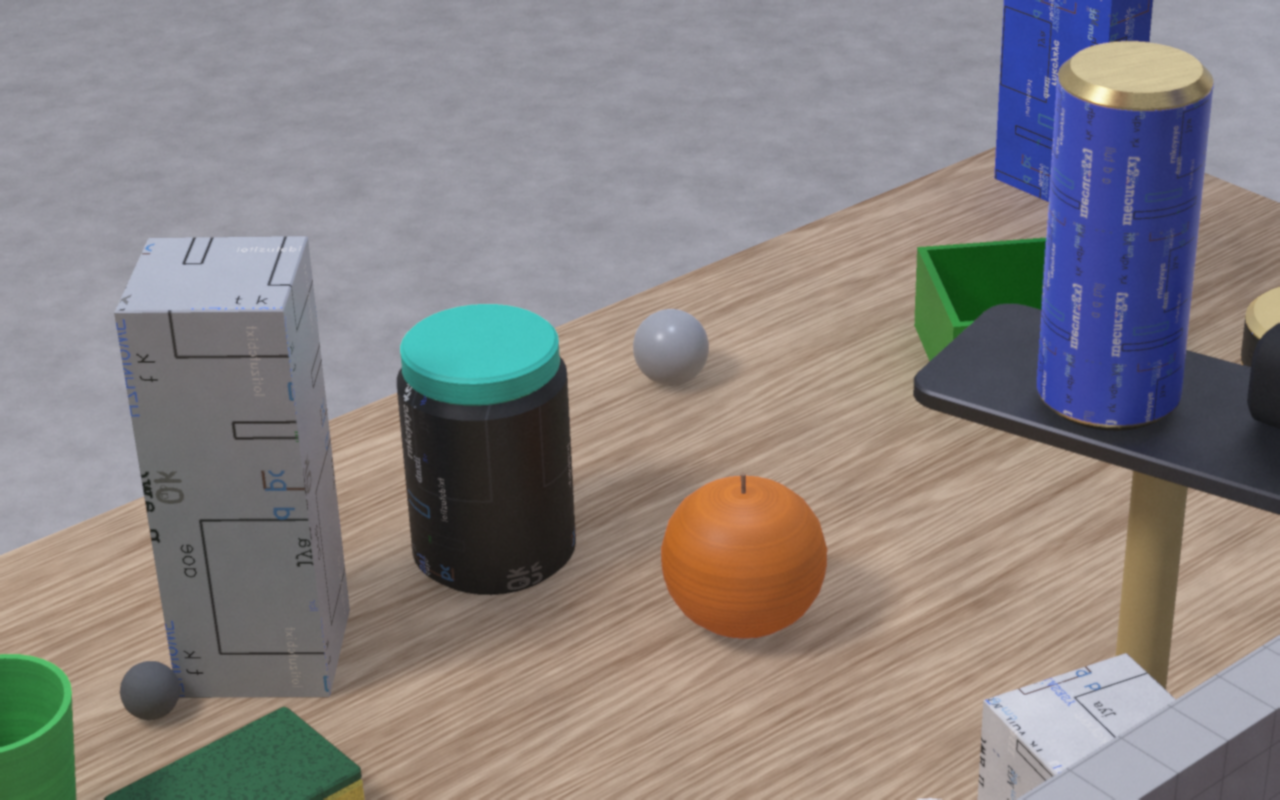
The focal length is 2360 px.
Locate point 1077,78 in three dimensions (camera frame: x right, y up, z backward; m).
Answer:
(0.150, 0.110, -0.810)

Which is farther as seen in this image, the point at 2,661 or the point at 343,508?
the point at 343,508

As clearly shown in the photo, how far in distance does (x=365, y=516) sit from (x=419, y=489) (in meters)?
0.09

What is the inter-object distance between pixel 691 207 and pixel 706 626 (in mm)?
2082

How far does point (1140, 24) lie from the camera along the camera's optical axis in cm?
143.7

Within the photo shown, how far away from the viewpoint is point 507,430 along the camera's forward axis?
110.7 cm

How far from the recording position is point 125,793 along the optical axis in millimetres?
989

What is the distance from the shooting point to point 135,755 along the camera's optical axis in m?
1.06

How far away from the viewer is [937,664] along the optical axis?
3.615 ft

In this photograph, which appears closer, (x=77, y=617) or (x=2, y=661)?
(x=2, y=661)

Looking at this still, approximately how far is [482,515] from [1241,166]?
2.30 metres

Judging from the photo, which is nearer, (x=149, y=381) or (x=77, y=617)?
(x=149, y=381)

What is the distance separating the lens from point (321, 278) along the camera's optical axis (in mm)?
3010

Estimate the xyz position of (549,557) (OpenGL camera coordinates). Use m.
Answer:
(-0.044, -0.077, -1.156)

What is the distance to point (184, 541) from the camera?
3.445ft

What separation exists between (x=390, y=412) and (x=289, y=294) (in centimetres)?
31.4

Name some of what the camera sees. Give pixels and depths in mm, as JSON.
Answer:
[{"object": "jar", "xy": [486, 448], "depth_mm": 1109}]

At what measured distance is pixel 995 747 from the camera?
0.83 meters
